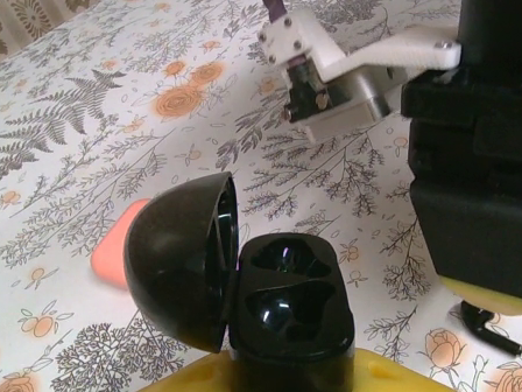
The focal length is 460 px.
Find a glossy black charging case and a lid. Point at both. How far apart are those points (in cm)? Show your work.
Glossy black charging case: at (280, 298), depth ≈ 8.0 cm
Lid: at (181, 239), depth ≈ 7.0 cm
Difference across the image ≈ 1.9 cm
Depth difference = 8.0 - 7.0 = 1.0 cm
Straight-line distance = √(difference across the image² + depth difference²) = √(1.9² + 1.0²) = 2.1 cm
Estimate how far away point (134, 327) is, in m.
0.25
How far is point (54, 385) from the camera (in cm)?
23.8
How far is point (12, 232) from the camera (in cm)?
32.1
